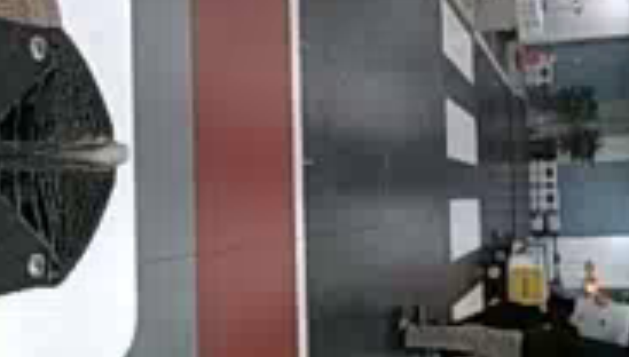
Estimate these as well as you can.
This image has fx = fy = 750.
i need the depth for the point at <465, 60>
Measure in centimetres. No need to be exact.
778 cm

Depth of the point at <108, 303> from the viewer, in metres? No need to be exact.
0.55 m

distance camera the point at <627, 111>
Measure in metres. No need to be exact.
12.85 m

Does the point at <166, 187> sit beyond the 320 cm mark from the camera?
No

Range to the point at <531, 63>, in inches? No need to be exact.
512 in

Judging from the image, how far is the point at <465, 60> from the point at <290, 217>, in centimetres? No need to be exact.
517 cm

